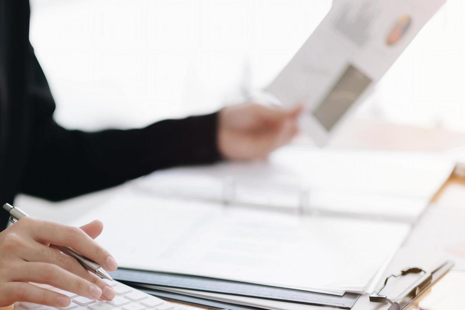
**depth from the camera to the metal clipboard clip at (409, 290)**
28.6 inches

